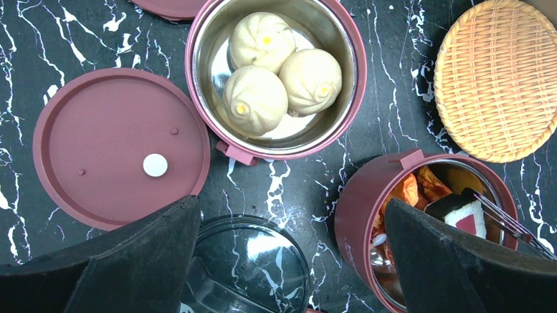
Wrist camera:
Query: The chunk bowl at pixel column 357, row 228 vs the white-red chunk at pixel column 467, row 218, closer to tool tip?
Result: The chunk bowl.
